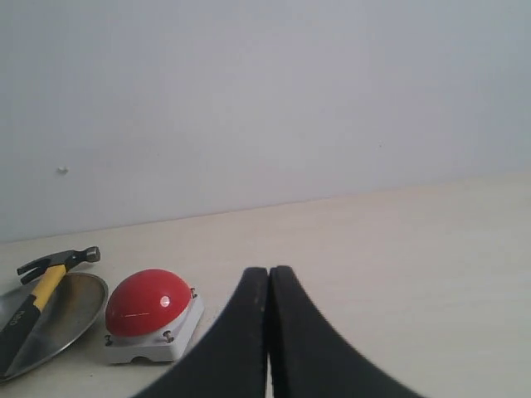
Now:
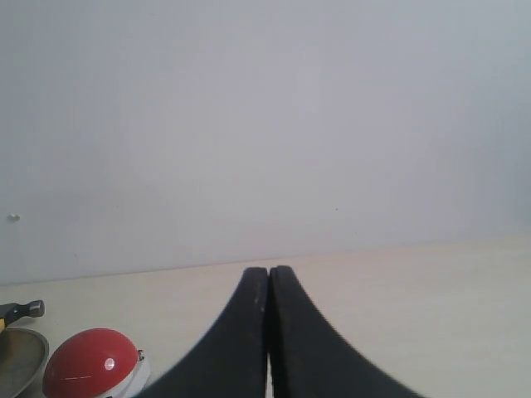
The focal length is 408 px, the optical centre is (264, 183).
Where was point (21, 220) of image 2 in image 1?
[69, 172]
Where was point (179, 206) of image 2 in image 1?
[217, 151]
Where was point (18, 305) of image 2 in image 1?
[76, 252]
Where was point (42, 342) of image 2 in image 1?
[101, 284]
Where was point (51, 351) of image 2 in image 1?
[110, 291]
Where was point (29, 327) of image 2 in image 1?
[88, 271]
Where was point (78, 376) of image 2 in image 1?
[137, 314]
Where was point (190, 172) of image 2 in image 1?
[225, 115]
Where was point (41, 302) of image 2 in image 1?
[96, 248]
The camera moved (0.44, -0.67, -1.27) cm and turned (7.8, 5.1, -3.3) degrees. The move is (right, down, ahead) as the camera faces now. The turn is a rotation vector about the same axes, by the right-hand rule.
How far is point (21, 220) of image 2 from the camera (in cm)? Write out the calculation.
Same point in image 1: (69, 172)
Lens distortion: small
Corrected for the turn = (69, 172) rotated by (-7.8, -5.1, 3.3) degrees = (21, 216)
Disparity in y = 216 − 220 = -4 px, too small to triangulate
Estimated depth ≈ 70.8 cm
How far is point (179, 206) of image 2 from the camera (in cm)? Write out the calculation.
Same point in image 1: (217, 151)
Lens distortion: small
Corrected for the turn = (217, 151) rotated by (-7.8, -5.1, 3.3) degrees = (180, 203)
Disparity in y = 203 − 206 = -3 px, too small to triangulate
Estimated depth ≈ 70.1 cm
